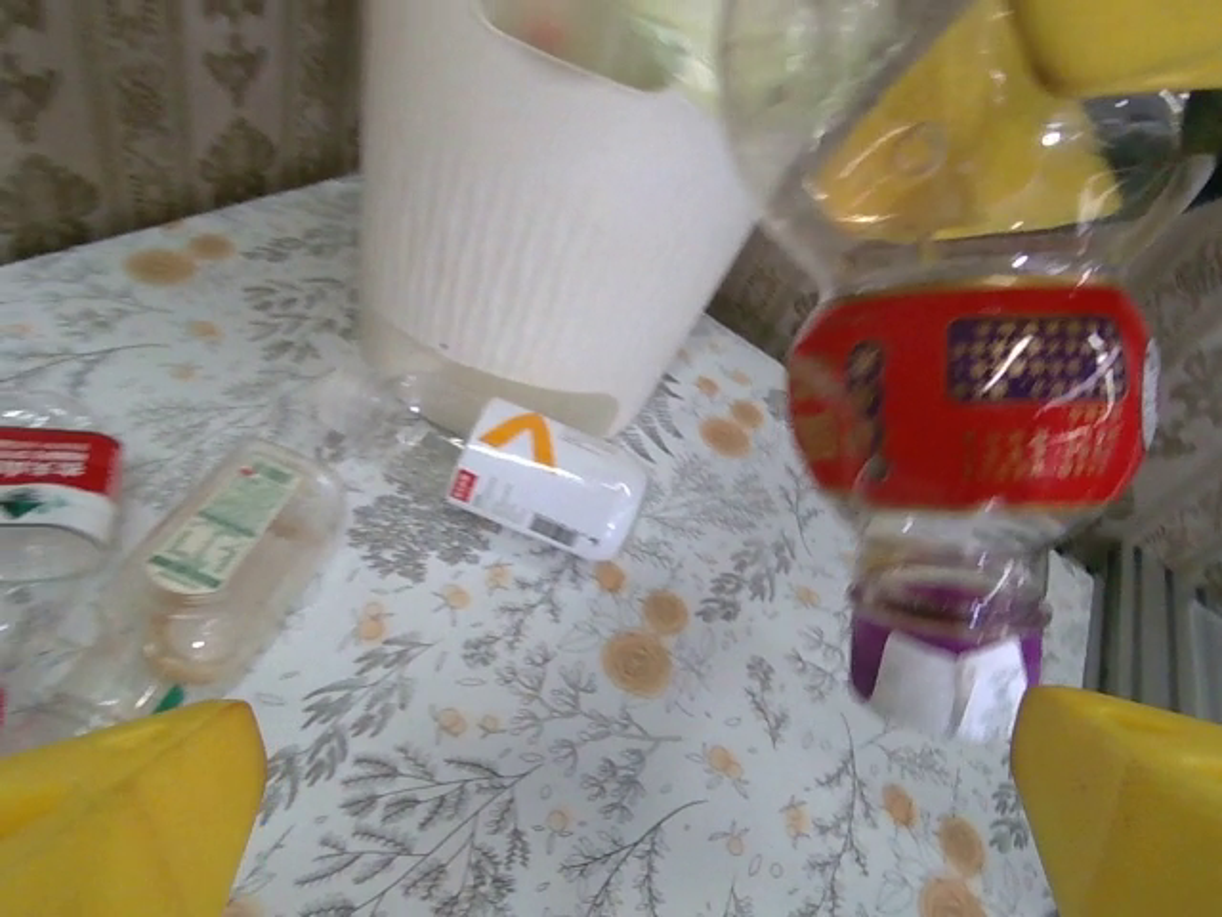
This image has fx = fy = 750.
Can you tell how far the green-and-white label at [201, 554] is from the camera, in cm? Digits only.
31
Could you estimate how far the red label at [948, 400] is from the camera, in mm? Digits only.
105
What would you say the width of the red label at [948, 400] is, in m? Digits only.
0.03
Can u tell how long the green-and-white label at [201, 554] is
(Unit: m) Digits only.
0.07
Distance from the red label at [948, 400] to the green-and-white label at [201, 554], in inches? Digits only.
12
